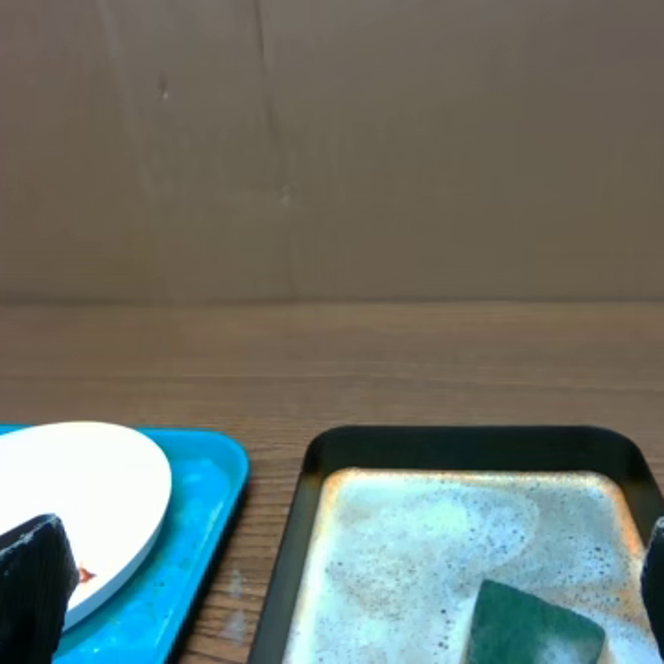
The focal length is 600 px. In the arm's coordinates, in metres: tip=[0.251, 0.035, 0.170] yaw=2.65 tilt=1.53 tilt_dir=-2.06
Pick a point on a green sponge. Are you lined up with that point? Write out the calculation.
Green sponge: pixel (526, 629)
Where the gripper would land, going straight down: below the image
Gap right in the image ≈ 0.060 m
Gap up in the image ≈ 0.093 m
Image right, in the arm's axes = (cos(yaw), sin(yaw)) = (cos(2.65), sin(2.65)) = (-0.882, 0.472)
Image up, in the arm's axes = (-sin(yaw), cos(yaw)) = (-0.472, -0.882)
Move = gap right × image right + gap up × image up = 0.060 × (-0.882, 0.472) + 0.093 × (-0.472, -0.882) = (-0.097, -0.054) m
Goal = tip + move = (0.251, 0.035) + (-0.097, -0.054) = (0.154, -0.019) m
Distance to move = √((-0.097)² + (-0.054)²) = 0.111 m
Lined up (within 0.02 m)? 0.111 ≥ 0.02, so no
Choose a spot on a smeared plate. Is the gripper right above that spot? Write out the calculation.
Smeared plate: pixel (83, 471)
Where the gripper would land, going straight down: below the image
Gap right in the image ≈ -0.192 m
Gap up in the image ≈ 0.240 m
Image right, in the arm's axes = (cos(yaw), sin(yaw)) = (cos(2.65), sin(2.65)) = (-0.882, 0.472)
Image up, in the arm's axes = (-sin(yaw), cos(yaw)) = (-0.472, -0.882)
Move = gap right × image right + gap up × image up = -0.192 × (-0.882, 0.472) + 0.240 × (-0.472, -0.882) = (0.056, -0.302) m
Goal = tip + move = (0.251, 0.035) + (0.056, -0.302) = (0.307, -0.267) m
Distance to move = √(0.056² + (-0.302)²) = 0.307 m
Lined up (within 0.02 m)? 0.307 ≥ 0.02, so no
